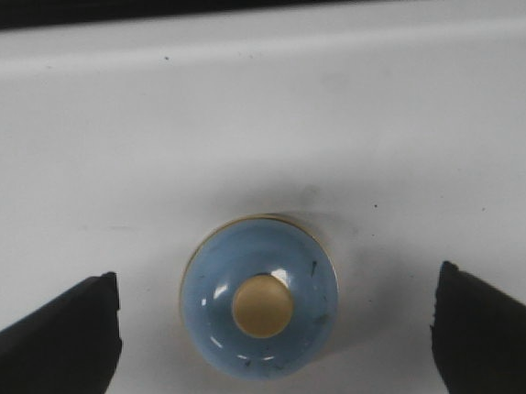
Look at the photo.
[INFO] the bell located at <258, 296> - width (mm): 56
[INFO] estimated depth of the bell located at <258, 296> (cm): 15.2
